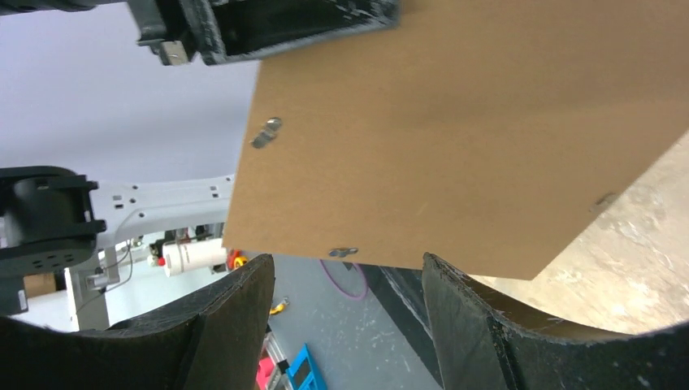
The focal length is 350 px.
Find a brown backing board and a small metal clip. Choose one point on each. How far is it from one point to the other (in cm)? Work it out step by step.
Brown backing board: at (484, 115), depth ≈ 20.7 cm
Small metal clip: at (266, 136), depth ≈ 19.0 cm
Difference across the image ≈ 12.5 cm
Depth difference = 20.7 − 19.0 = 1.7 cm
Total distance = √(difference across the image² + depth difference²) = √(12.5² + 1.7²) = 12.6 cm
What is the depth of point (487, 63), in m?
0.184
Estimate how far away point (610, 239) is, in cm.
30.2
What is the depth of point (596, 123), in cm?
22.9
